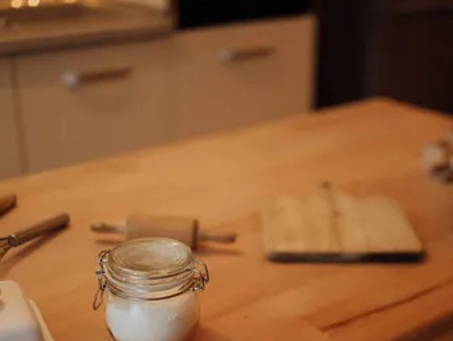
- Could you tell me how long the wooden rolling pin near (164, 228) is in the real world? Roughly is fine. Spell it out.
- Nineteen centimetres
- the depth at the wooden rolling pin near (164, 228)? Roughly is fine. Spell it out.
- One hundred seventy centimetres
